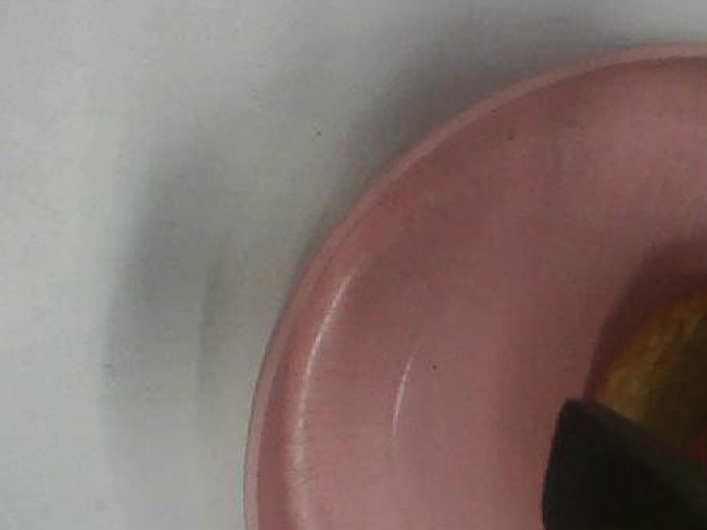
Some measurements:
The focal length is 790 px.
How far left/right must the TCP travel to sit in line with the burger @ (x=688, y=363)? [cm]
Right: 11.6 cm.

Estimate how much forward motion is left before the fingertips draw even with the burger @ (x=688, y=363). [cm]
7.9 cm.

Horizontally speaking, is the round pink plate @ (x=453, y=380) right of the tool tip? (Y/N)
Y.

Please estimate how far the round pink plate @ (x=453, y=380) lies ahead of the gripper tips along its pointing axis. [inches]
3.6 in.

